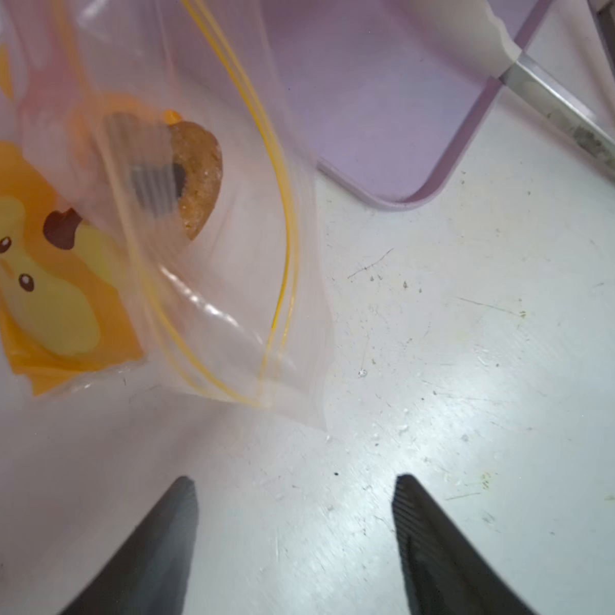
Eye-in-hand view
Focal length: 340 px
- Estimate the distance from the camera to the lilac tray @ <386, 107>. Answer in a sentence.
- The lilac tray @ <386, 107> has a depth from the camera of 0.22m.
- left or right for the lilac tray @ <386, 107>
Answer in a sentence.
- The side of the gripper that the lilac tray @ <386, 107> is on is the right.
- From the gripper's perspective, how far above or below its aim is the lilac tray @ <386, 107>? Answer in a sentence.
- In the gripper's frame, the lilac tray @ <386, 107>'s up/down displacement from the approach line is 0.09m up.
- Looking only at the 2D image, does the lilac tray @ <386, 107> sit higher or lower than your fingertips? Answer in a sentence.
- In the 2D image, the lilac tray @ <386, 107> appears higher than the fingertips.
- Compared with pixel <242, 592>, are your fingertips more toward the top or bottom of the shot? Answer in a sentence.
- The fingertips are closer to the top edge than pixel <242, 592>.
